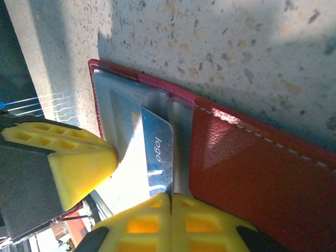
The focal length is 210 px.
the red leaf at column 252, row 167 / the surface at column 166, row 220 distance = 32 millimetres
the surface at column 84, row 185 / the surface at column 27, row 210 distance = 31 millimetres
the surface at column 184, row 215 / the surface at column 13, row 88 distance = 679 millimetres
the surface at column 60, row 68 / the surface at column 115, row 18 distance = 166 millimetres
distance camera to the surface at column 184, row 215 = 70 millimetres
